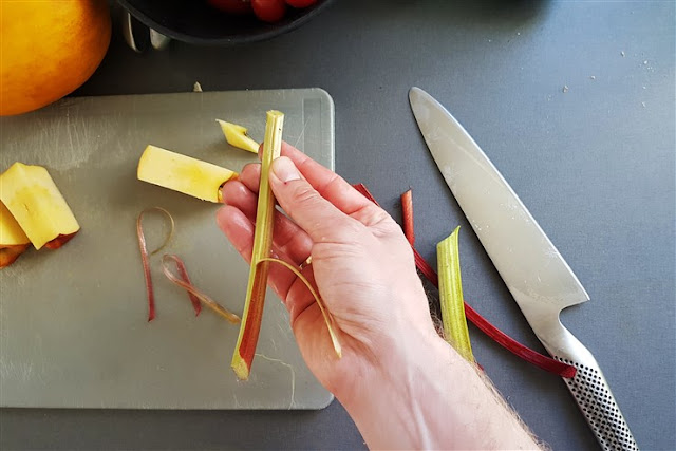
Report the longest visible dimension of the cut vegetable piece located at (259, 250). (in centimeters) 16.3
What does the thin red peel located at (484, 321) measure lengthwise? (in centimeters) 19.5
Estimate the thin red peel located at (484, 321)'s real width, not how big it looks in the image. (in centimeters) 0.8
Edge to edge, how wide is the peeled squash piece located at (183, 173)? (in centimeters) 2.5
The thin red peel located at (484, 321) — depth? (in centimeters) 58.5
